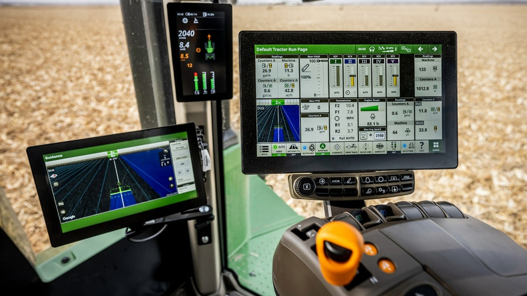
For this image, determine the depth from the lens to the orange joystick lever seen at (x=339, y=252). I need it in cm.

42.3 centimetres

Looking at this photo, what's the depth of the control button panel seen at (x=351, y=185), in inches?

25.1 inches

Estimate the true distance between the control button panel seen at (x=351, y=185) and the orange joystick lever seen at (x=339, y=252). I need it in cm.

22.8 centimetres

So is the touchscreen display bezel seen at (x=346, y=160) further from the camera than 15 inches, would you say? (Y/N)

Y

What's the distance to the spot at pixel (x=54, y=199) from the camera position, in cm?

67.5 centimetres

